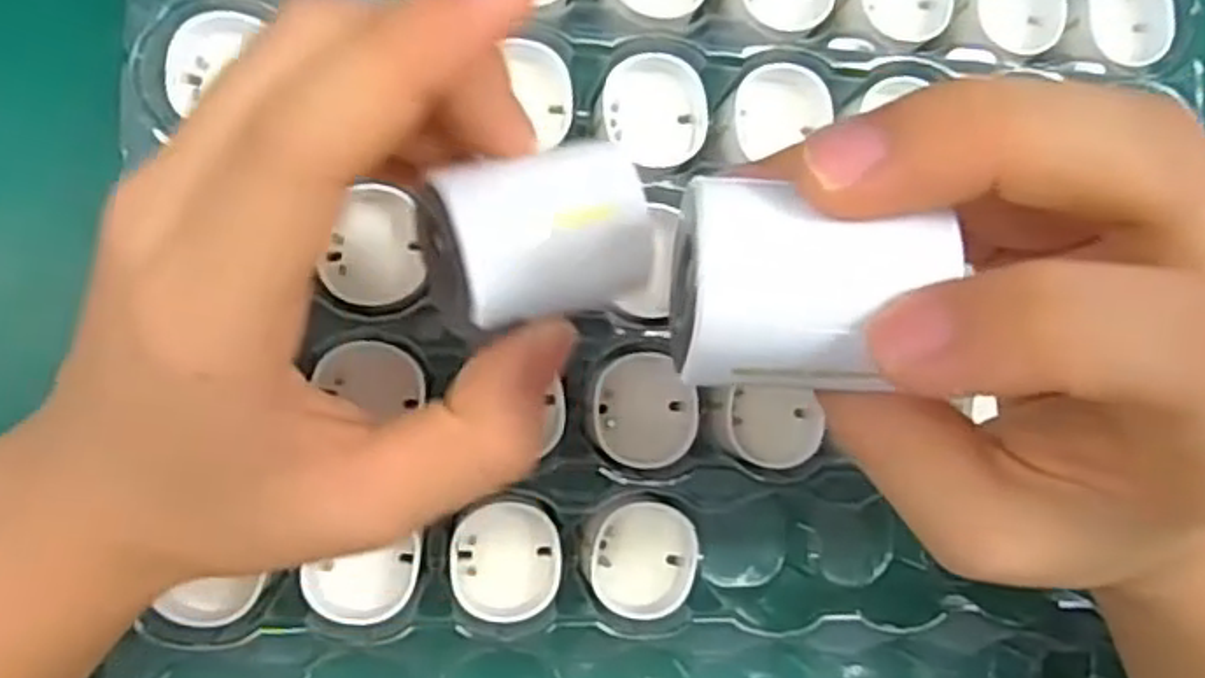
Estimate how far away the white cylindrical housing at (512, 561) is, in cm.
26.3
